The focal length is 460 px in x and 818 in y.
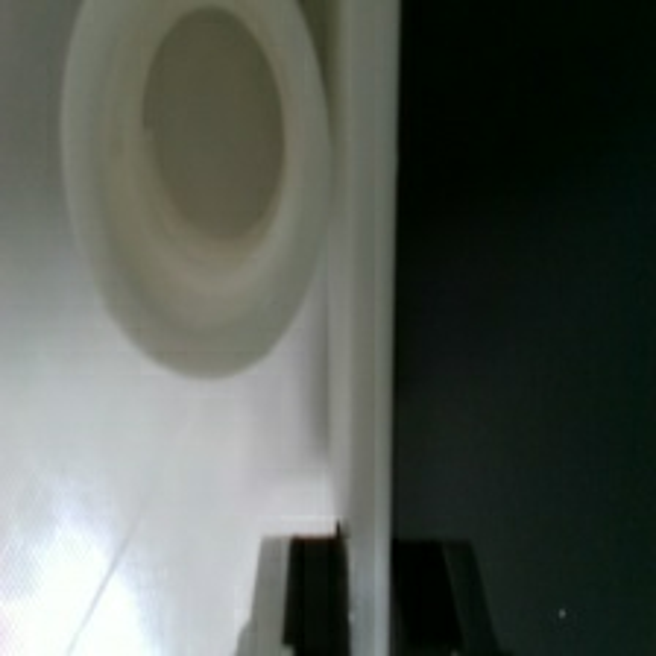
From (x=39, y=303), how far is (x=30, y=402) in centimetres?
1.6

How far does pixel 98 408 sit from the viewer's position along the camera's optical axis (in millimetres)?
119

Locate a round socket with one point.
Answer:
[206, 177]

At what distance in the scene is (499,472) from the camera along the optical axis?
0.422 ft

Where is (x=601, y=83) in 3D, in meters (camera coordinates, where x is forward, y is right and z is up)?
(0.113, 0.065, 0.033)

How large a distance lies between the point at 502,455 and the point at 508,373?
1.4 centimetres

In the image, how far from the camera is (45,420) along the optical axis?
4.67 inches

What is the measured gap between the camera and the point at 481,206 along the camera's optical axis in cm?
11.4

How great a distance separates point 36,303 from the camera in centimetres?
11.3

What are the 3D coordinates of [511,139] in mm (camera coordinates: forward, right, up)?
(112, 43, 25)

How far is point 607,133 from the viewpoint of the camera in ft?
0.377

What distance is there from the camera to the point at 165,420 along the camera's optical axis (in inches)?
4.74

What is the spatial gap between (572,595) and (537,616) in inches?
0.44

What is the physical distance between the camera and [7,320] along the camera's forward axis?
11.3 centimetres

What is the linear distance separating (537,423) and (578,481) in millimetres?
18
